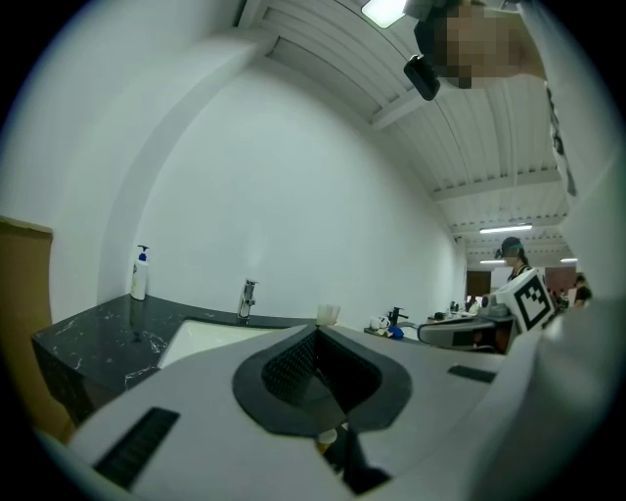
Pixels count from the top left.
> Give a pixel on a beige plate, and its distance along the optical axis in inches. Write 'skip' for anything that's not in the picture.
skip
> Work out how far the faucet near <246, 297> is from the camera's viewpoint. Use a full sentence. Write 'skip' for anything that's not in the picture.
The faucet near <246, 297> is at a depth of 22.5 in.
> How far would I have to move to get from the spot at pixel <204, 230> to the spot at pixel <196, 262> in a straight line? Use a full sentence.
From the spot at pixel <204, 230> to the spot at pixel <196, 262> it is 5.9 in.
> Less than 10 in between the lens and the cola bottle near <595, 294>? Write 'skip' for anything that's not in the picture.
skip
